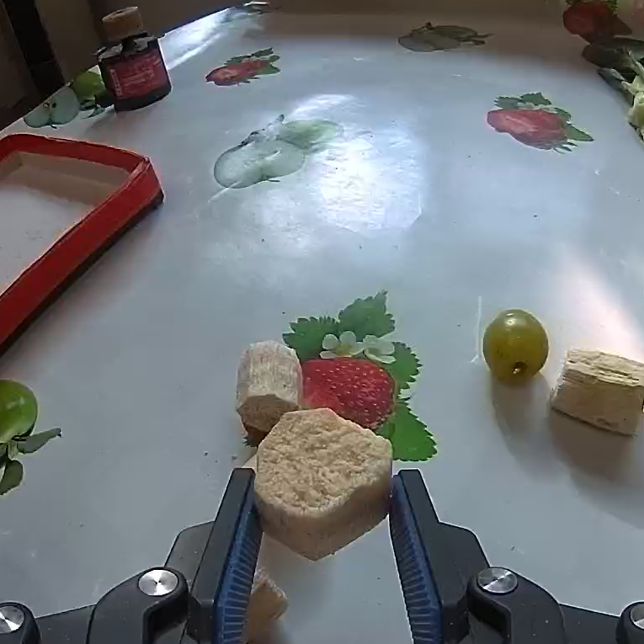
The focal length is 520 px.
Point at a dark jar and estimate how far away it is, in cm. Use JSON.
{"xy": [133, 69], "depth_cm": 38.0}
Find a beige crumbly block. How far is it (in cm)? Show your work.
Location: (325, 471)
Edge pixels: (255, 478), (389, 490)
Size in pixels = sqrt((389 - 255)^2 + (490 - 478)^2) = 135 px
Physical size ≈ 2.8 cm
Distance = focal length * physical size / size in pixels = 520 * 2.8 / 135 = 10.8 cm
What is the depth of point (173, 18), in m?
1.593
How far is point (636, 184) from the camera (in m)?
0.264
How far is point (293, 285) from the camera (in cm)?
23.9
